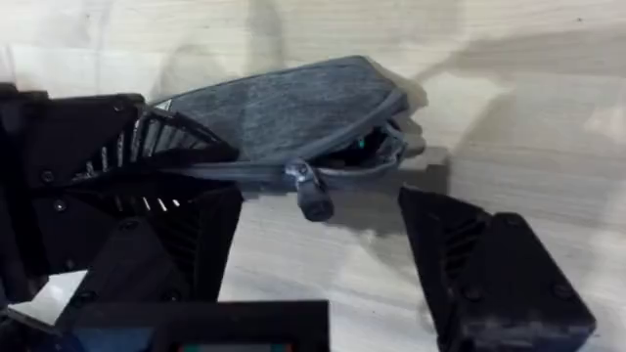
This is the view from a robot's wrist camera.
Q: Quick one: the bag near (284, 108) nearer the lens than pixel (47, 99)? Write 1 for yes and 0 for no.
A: 0
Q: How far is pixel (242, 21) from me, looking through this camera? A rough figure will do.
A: In camera coordinates, pixel (242, 21) has a depth of 28 centimetres.
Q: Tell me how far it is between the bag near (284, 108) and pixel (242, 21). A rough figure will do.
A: The direct distance between the bag near (284, 108) and pixel (242, 21) works out to 11 centimetres.
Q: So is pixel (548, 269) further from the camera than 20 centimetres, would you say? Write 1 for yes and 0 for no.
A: 0
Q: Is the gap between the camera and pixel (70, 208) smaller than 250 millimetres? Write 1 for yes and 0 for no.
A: 1
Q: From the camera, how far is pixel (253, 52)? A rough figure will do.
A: The depth of pixel (253, 52) is 28 centimetres.
